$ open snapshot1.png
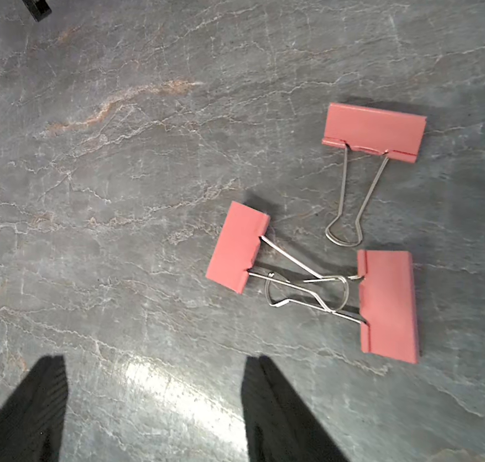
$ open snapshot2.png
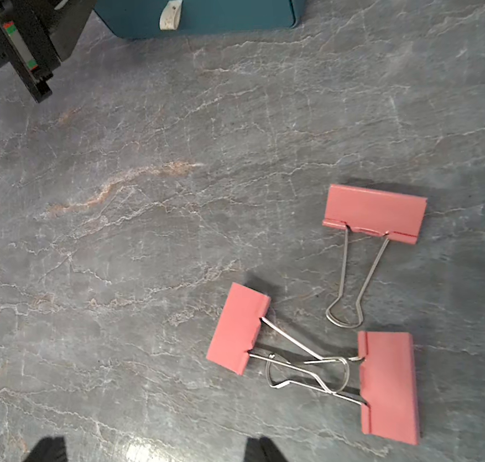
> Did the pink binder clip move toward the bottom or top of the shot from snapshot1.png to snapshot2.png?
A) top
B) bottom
B
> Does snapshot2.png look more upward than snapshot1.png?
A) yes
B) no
A
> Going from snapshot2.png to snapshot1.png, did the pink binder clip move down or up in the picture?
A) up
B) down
A
